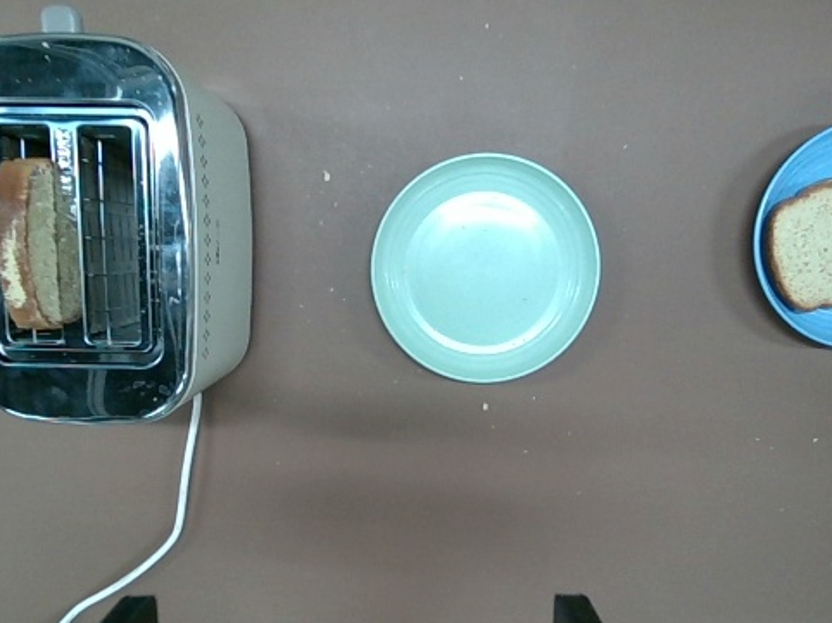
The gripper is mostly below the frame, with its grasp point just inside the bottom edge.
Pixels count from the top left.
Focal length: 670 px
So is the toaster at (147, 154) left of the fingers, or right of them?
[A] left
[B] right
A
As viewed from the wrist camera, by how much is the toaster above or below the gripper's line?
[A] 17 centimetres up
[B] 17 centimetres down
A
how far in front of the tool tip is the toaster, along the approach
[A] 27 centimetres
[B] 15 centimetres
[C] 47 centimetres
A
